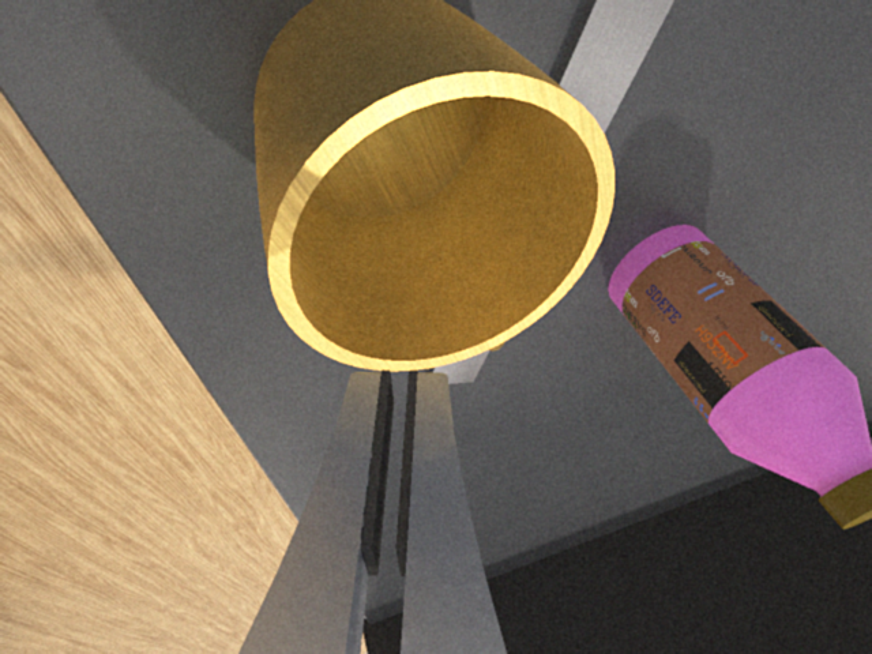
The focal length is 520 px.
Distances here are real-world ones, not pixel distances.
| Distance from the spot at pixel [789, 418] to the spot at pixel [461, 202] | 16.9 centimeters |
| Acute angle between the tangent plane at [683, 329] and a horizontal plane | 90 degrees |
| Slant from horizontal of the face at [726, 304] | 90 degrees |
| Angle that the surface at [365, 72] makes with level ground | 88 degrees |
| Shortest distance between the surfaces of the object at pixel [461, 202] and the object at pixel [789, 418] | 10.9 centimeters |
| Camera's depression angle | 39 degrees |
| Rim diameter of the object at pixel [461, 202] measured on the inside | 8.6 centimeters |
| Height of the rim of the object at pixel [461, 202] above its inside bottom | 7.5 centimeters |
